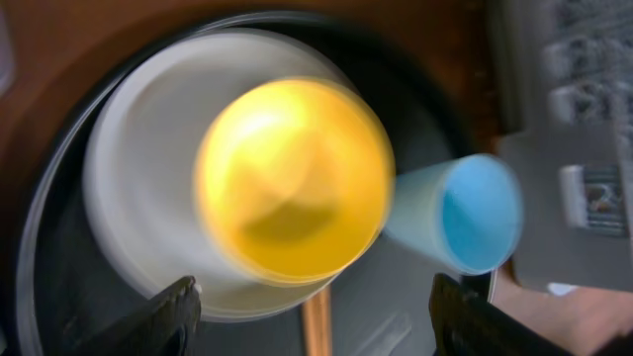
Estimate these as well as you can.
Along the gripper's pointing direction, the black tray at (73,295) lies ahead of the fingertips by 7.1 centimetres.
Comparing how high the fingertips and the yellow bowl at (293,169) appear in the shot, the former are lower.
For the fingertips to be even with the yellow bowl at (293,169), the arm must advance 14.5 centimetres.
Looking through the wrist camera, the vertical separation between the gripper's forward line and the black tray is 7.6 centimetres down.
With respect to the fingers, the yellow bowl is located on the left.
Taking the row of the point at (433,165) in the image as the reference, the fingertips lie below it.
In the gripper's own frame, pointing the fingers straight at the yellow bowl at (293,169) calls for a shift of 1.7 centimetres left and 2.6 centimetres down.
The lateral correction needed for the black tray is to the left.
